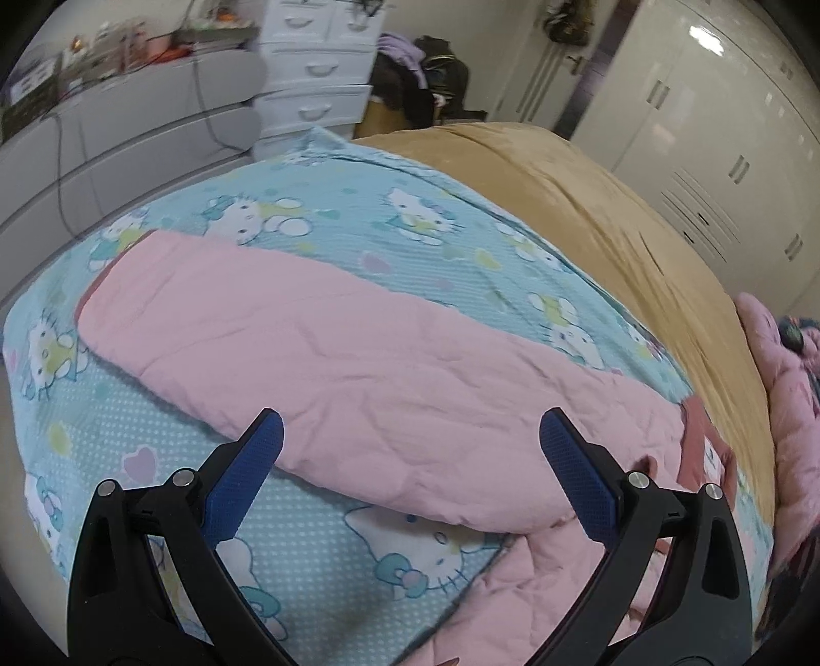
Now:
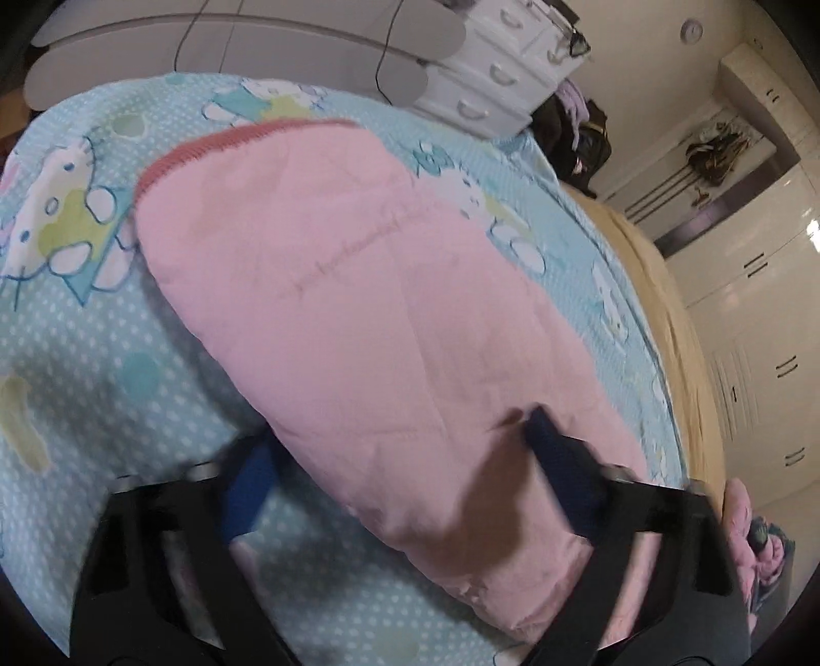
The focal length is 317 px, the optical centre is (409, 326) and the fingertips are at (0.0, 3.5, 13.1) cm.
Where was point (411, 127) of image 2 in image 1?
[203, 194]
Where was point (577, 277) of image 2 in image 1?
[358, 212]
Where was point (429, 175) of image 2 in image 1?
[215, 222]
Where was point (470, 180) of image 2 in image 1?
[248, 203]
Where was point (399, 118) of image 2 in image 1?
[195, 193]
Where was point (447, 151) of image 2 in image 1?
[229, 194]
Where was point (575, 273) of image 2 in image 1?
[356, 211]
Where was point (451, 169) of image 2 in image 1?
[232, 205]
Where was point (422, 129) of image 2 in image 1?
[210, 190]
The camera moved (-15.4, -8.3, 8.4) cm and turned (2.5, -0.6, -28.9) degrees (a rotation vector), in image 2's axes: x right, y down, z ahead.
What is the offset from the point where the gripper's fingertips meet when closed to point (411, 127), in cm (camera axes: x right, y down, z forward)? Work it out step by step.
In image 1: (203, 194)
Lens distortion: too large to triangulate
Estimated depth ≈ 24.8 cm
Right of the camera ≈ 0.2 cm
Down from the camera ≈ -18.2 cm
From the fingertips = (right, down, depth) - fingertips = (0.2, -18.2, 24.8) - (0.0, 3.5, 13.1) = (0.2, -21.7, 11.7) cm
If I closed now, would that point be between the fingertips? no
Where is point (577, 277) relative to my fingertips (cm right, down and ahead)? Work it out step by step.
In image 1: (358, 212)
Lens distortion: too large to triangulate
Estimated depth ≈ 28.3 cm
Right of the camera ≈ 16.8 cm
Down from the camera ≈ -4.9 cm
From the fingertips = (right, down, depth) - fingertips = (16.8, -4.9, 28.3) - (0.0, 3.5, 13.1) = (16.8, -8.4, 15.2) cm
If I closed now, would that point be between the fingertips? no
